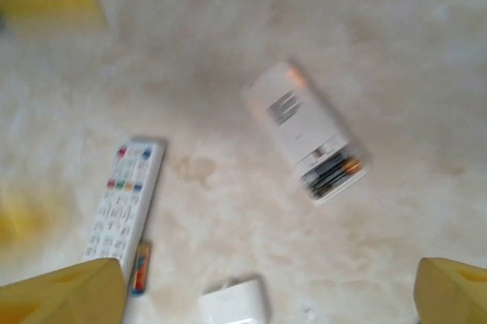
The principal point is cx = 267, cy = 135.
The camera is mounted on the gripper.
Operator: Tell me the x, y, z offset in cm from the gripper's fingertips to the button-side-up remote, along camera axes x right, y down, z forward.
Robot: (-13.3, 2.9, 24.9)
